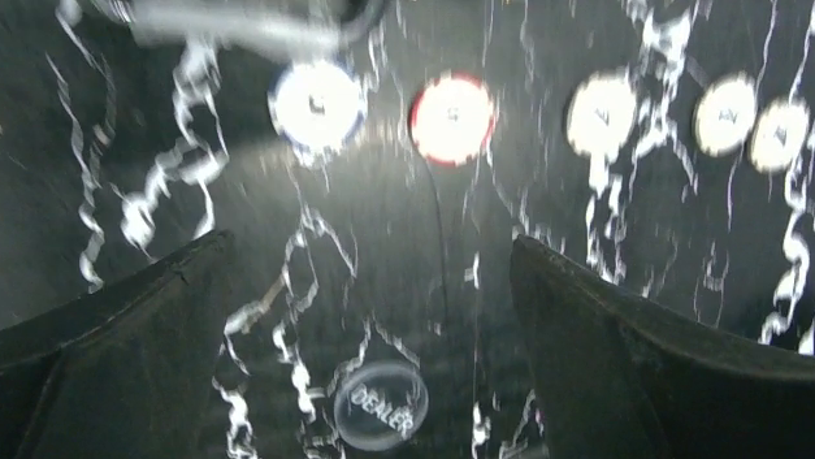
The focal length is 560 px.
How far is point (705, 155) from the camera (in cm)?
30.1
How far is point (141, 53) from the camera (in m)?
0.213
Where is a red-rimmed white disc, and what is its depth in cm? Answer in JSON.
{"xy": [455, 107], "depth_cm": 25.2}
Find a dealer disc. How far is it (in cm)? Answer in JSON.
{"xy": [317, 96], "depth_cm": 23.3}
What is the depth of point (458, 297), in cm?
28.8
